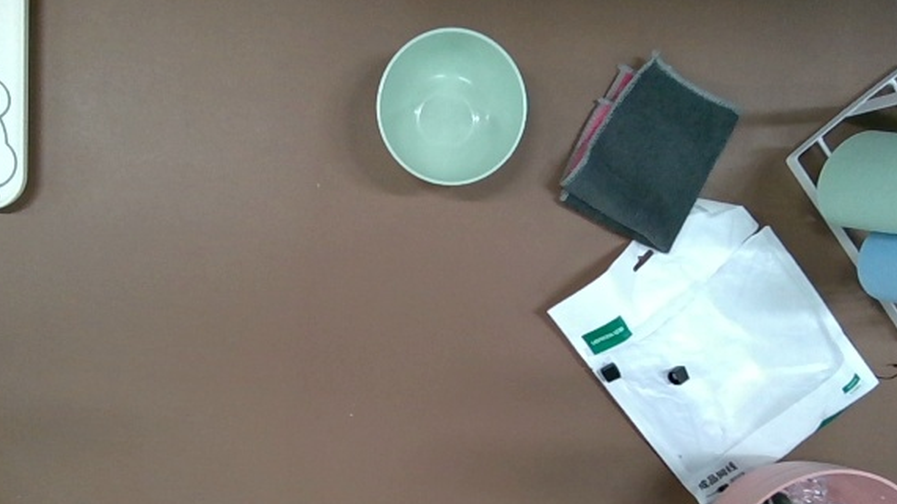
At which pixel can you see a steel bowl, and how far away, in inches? not in this picture
